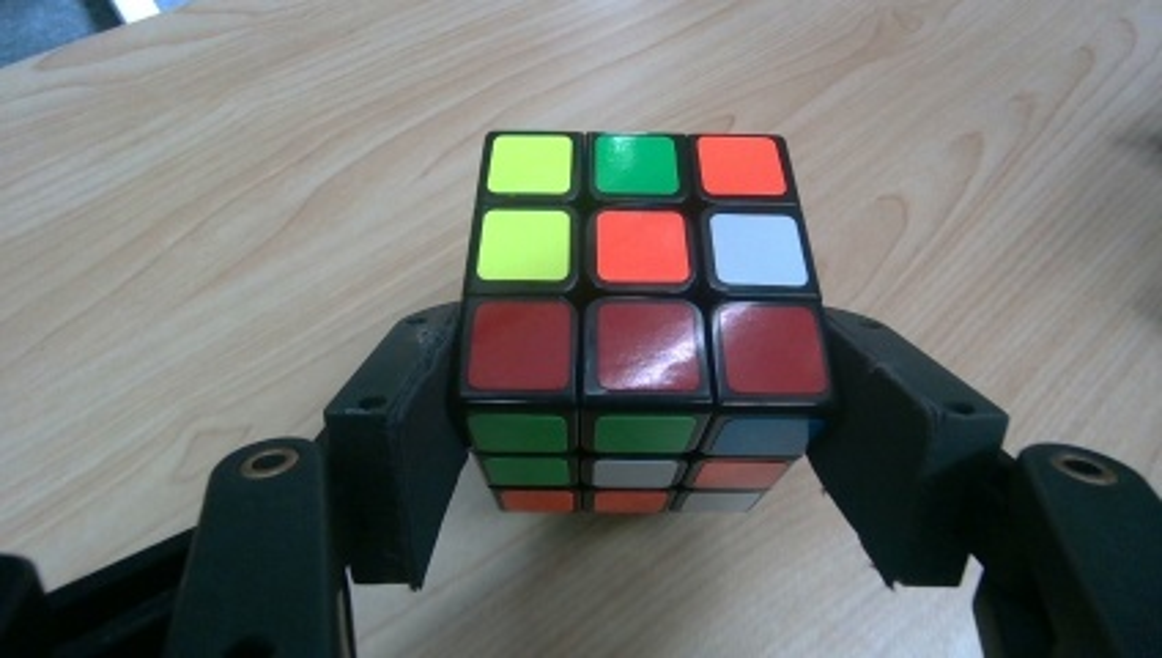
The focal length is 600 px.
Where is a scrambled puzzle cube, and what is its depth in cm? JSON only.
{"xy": [642, 390], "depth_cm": 7.3}
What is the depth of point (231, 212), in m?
0.19
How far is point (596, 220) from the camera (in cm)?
8.3
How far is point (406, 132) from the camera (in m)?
0.21
